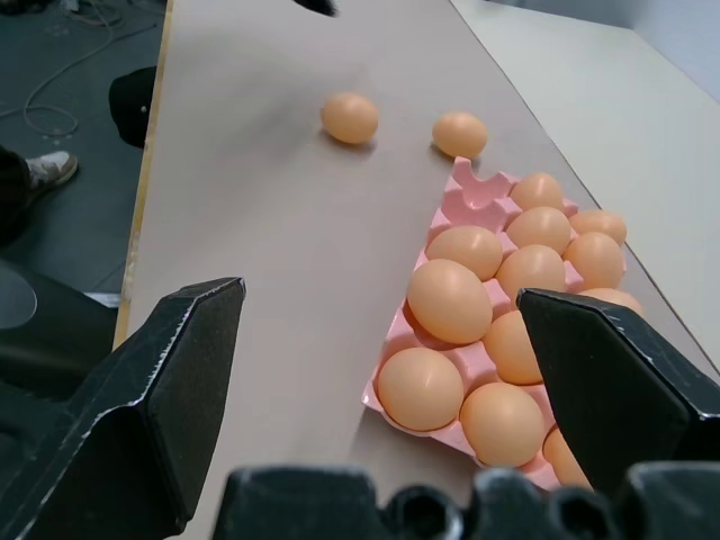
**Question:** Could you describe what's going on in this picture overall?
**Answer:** Two dark gripper fingers reach over a light tabletop, where a pink tray holds many light brown eggs. Two more eggs lie loose on the table beyond the tray, and the tray's far left end has empty spots. Off to the left, the floor is visible with a cable and someone's shoe.

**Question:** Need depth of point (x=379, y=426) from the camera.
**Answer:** 22.6 centimeters

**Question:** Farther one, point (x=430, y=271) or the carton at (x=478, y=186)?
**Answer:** The carton at (x=478, y=186)

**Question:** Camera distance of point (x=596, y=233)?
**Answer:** 30.2 centimeters

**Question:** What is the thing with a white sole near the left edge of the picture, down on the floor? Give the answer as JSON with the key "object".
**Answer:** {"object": "shoe"}

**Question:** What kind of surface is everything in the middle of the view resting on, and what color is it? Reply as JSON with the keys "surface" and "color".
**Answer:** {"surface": "tabletop", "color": "light grey"}

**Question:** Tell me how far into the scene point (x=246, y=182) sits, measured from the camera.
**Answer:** 31.9 centimeters

